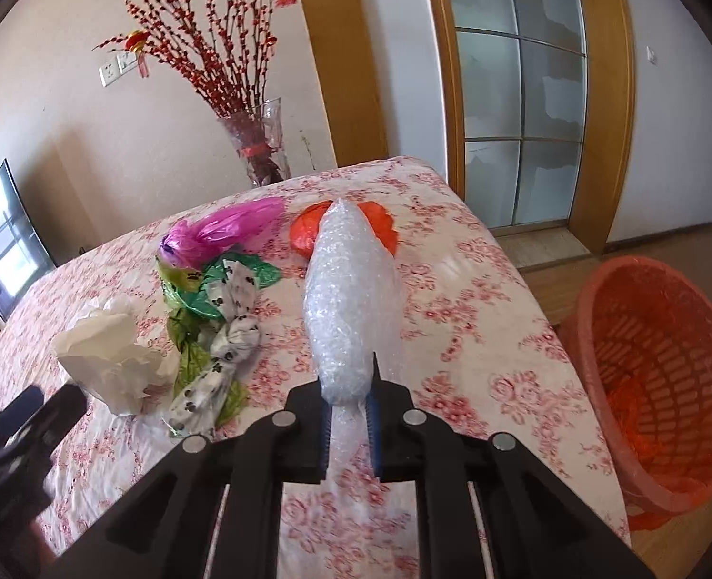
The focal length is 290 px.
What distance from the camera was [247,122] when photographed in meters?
0.458

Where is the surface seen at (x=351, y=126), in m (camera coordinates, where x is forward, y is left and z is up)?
(0.762, 0.011, 0.478)

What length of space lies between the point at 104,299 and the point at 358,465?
410mm

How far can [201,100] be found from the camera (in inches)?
25.46

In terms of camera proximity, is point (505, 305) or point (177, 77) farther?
point (177, 77)

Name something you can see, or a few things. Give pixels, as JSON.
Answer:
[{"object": "wood-framed glass door", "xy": [521, 108]}]

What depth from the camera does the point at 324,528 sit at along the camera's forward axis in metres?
0.115

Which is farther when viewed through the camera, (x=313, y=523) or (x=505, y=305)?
(x=505, y=305)

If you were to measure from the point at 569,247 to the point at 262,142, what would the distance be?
163.7cm

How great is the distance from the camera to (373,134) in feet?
2.583

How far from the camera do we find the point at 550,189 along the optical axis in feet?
4.260

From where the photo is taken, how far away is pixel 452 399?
0.162 metres

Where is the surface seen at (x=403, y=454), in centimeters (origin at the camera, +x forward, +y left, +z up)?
(6.8, -1.3, -4.3)

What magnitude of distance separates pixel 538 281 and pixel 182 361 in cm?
145.4

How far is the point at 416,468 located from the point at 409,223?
0.276 meters

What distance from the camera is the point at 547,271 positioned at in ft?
4.129

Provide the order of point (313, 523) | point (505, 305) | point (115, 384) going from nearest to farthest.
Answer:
1. point (313, 523)
2. point (115, 384)
3. point (505, 305)

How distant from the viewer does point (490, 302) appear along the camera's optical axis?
8.38 inches
